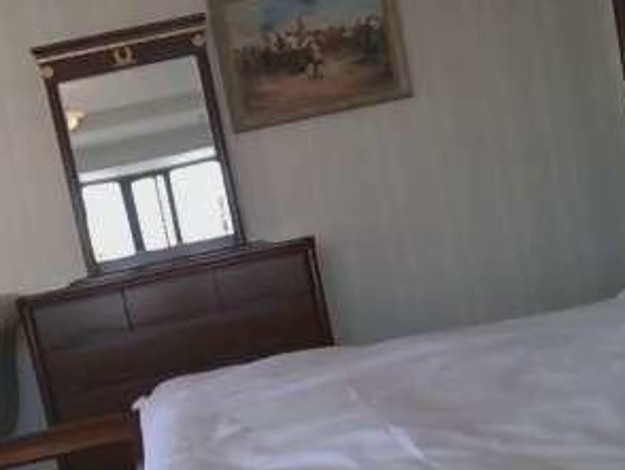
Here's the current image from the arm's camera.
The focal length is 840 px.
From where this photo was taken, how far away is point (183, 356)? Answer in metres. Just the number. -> 3.16
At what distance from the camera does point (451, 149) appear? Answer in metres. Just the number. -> 3.86
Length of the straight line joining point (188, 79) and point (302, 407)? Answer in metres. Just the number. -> 2.69
